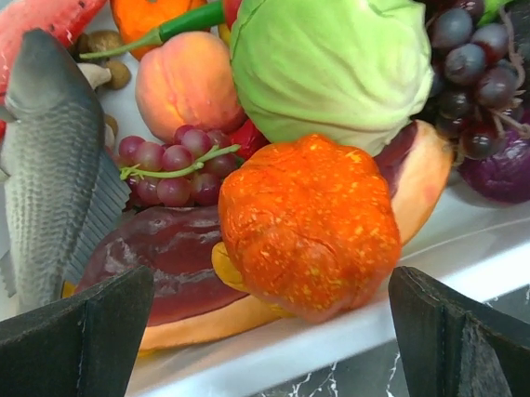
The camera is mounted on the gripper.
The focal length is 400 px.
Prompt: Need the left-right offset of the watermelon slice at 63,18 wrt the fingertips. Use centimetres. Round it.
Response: left 14 centimetres

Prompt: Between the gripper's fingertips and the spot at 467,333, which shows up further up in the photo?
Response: the gripper's fingertips

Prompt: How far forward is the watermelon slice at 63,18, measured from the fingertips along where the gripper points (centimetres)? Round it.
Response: 20 centimetres

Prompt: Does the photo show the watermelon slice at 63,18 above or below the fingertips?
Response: above

